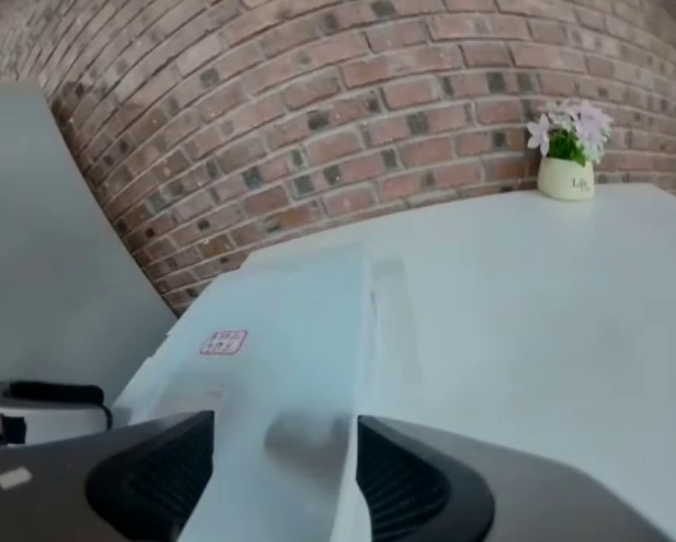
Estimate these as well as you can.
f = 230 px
Please report the distance between the lens and the surface at (382,187). Give it in mm. Roughly is fine. Reply in plain English.
=> Its depth is about 488 mm.
distance camera the surface at (418,215)
Give it in mm. Roughly is fine. Reply in plain English.
=> 469 mm, roughly.
What's the camera's distance to the surface at (462,361) (mm)? Roughly is fine. Reply in plain English.
=> 184 mm.
Where along the depth axis is the surface at (444,403), counting from the camera (mm)? Roughly is fine. Reply in plain English.
=> About 156 mm from the camera.
